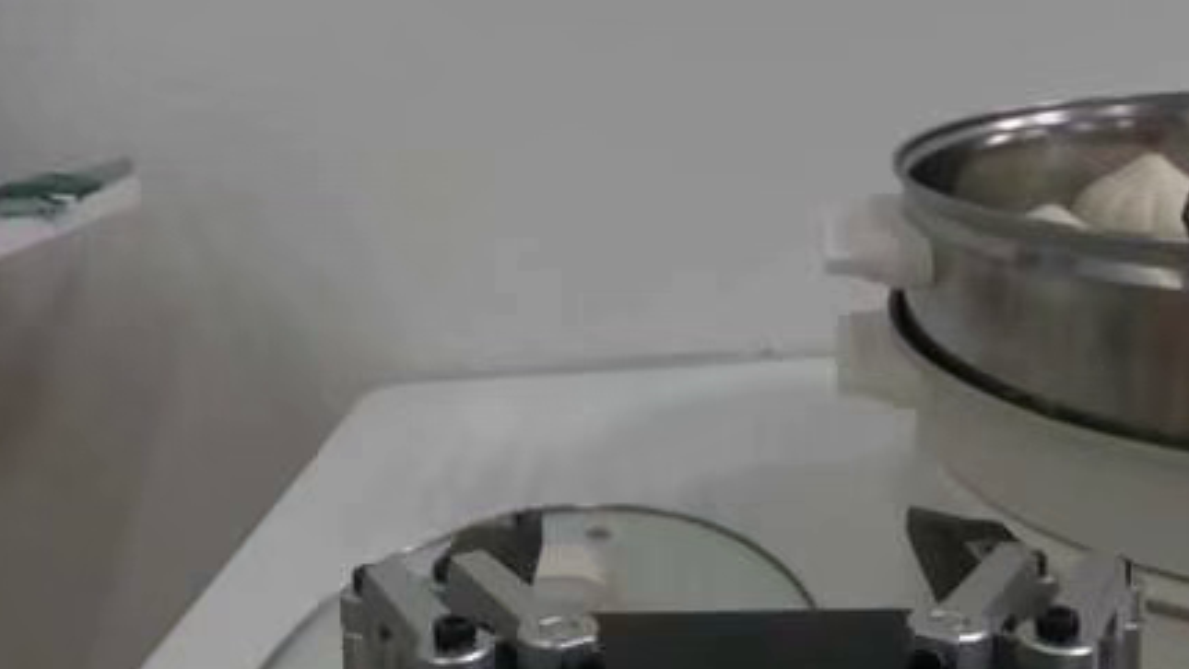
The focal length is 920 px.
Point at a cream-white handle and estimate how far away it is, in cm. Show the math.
Position in the image: (877, 250)
Opposite edges: (825, 243), (927, 243)
Size in the image = 927 - 825 = 102 px
True size ≈ 4.4 cm
Depth = focal length * true size / size in the image = 920 * 4.4 / 102 = 39.7 cm
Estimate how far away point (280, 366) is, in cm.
80.4
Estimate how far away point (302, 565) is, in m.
0.567
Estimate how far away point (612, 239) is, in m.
0.747
